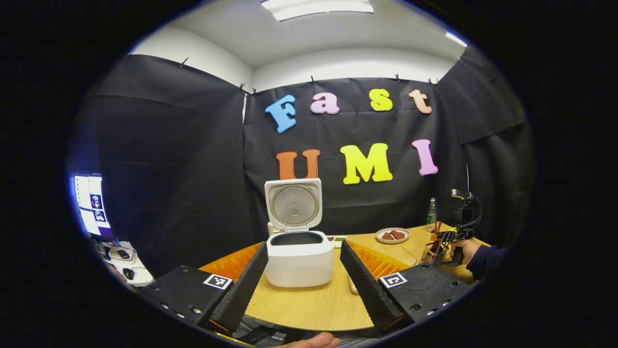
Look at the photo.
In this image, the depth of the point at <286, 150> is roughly 112 cm.
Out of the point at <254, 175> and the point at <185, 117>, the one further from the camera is the point at <254, 175>.
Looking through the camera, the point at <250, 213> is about 108 cm away.
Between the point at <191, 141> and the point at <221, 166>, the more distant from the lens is the point at <221, 166>.
